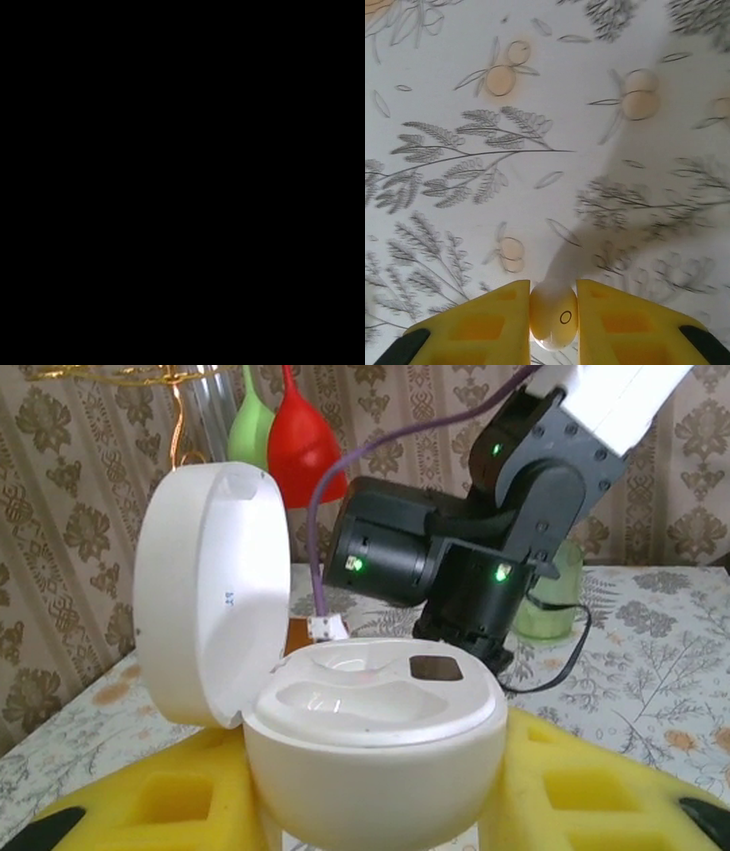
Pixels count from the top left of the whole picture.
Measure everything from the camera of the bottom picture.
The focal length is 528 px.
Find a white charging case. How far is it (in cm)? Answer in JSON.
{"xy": [379, 746], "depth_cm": 6.2}
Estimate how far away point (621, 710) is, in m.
0.449
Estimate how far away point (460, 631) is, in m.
0.320
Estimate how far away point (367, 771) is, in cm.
6.2
